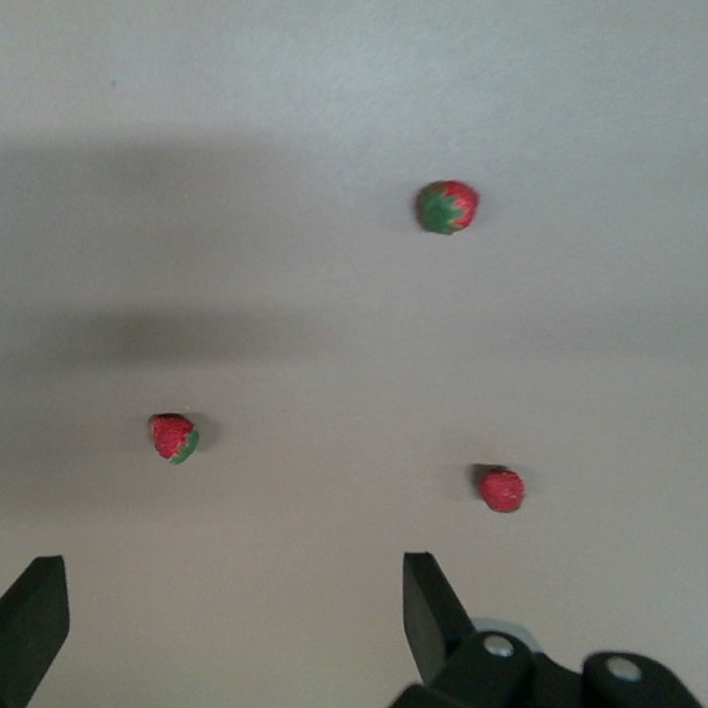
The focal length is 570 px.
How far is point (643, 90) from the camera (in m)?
0.330
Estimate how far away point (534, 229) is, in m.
0.361
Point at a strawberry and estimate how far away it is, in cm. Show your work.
Position in the image: (444, 205)
Edges: (416, 207), (477, 207)
Apparent span = 477 - 416 = 61 px
Actual span: about 3.5 cm
Depth = focal length * actual span / apparent span = 570 * 3.5 / 61 = 32.7 cm
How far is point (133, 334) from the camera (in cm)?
38.8
